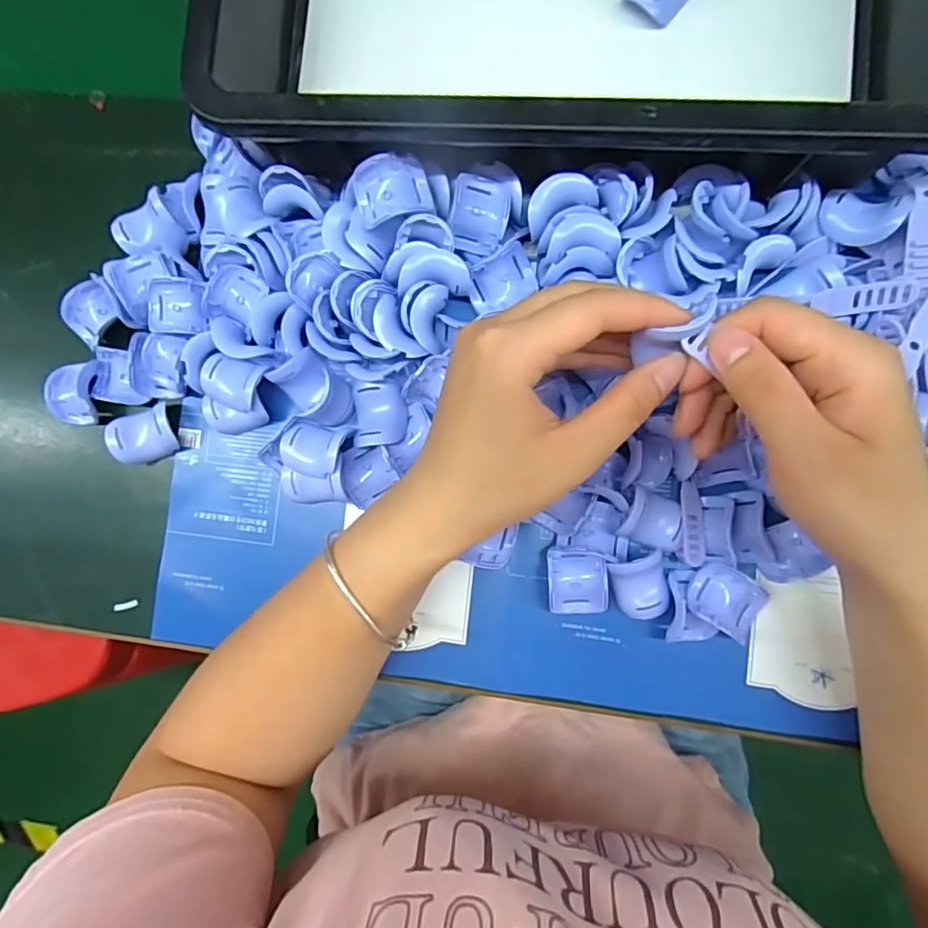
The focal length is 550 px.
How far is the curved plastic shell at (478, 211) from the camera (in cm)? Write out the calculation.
Opposite edges: (472, 174), (472, 261)
Real size ≈ 4.7 cm
Size in pixels = 261 − 174 = 87 px
Distance = focal length × real size / size in pixels = 550 × 4.7 / 87 = 29.7 cm
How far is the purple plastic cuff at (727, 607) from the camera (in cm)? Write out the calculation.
Opposite edges: (691, 580), (755, 619)
Real size ≈ 3.9 cm
Size in pixels = √((755 − 691)² + (619 − 580)²) = 75 px
Distance = focal length × real size / size in pixels = 550 × 3.9 / 75 = 28.6 cm
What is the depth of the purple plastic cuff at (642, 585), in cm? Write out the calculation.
Opposite edges: (635, 559), (648, 620)
Real size ≈ 3.3 cm
Size in pixels = √((648 − 635)² + (620 − 559)²) = 62 px
Distance = focal length × real size / size in pixels = 550 × 3.3 / 62 = 29.3 cm
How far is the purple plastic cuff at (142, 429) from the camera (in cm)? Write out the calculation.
Opposite edges: (108, 450), (171, 427)
Real size ≈ 4.0 cm
Size in pixels = √((171 − 108)² + (450 − 427)²) = 67 px
Distance = focal length × real size / size in pixels = 550 × 4.0 / 67 = 32.8 cm
